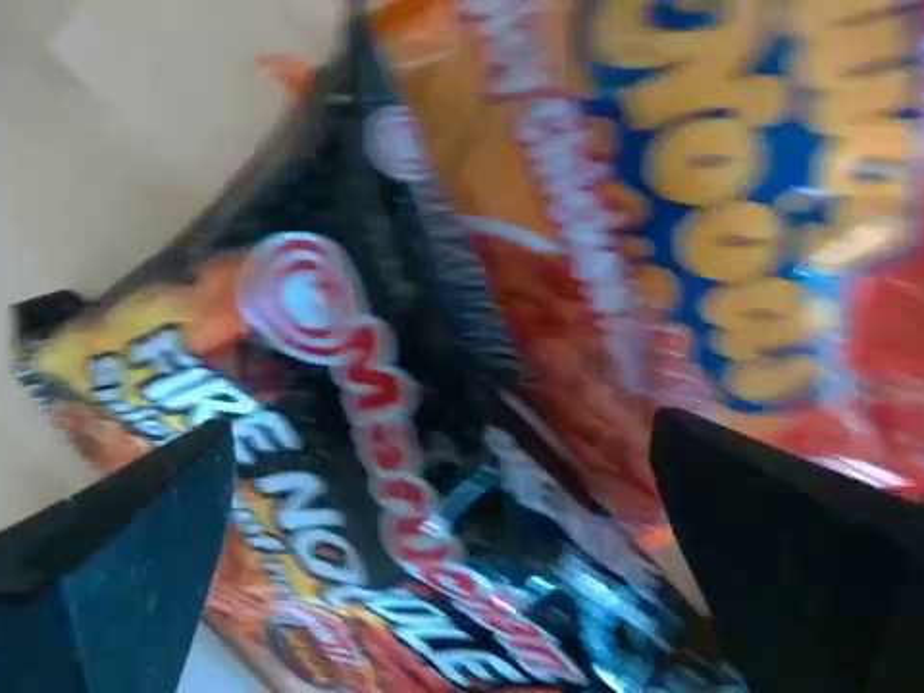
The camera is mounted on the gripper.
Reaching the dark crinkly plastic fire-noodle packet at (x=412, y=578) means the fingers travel 0.4 centimetres left, 2.3 centimetres down and 0.5 centimetres back.
